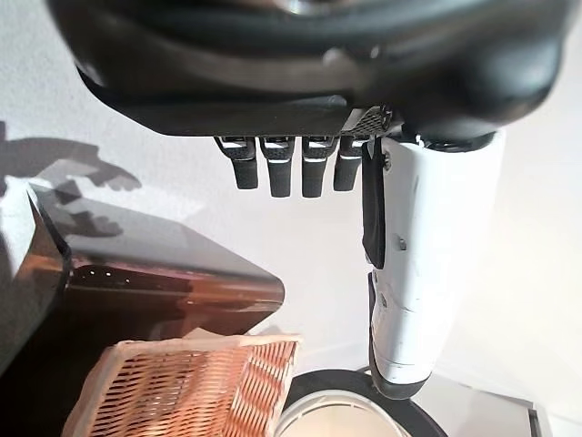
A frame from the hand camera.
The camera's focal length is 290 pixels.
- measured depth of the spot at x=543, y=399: 0.871 meters
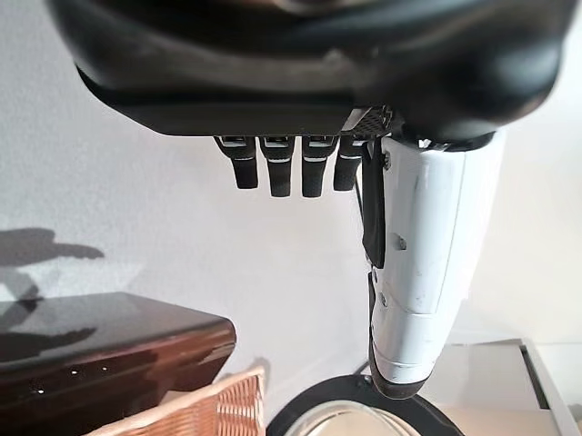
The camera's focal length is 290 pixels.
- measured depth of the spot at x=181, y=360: 0.273 meters
